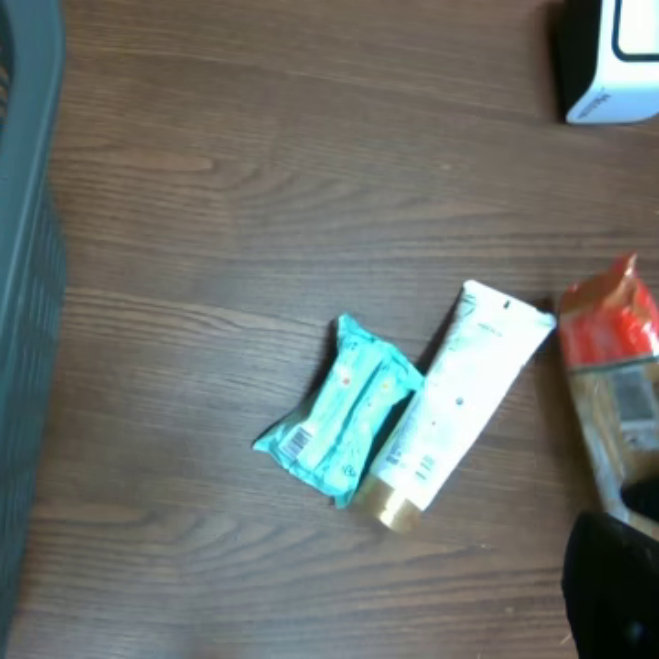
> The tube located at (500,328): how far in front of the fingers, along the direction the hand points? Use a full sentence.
The approach-axis offset between the TCP and the tube located at (500,328) is 34.6 cm.
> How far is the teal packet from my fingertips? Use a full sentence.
Distance from the claw tips to the teal packet is estimated at 35.5 cm.
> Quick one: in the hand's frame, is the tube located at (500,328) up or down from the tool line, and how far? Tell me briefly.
It's 12.9 cm down in the gripper's frame.
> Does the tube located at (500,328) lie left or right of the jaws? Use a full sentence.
Compared with the jaws, the tube located at (500,328) is off to the right.
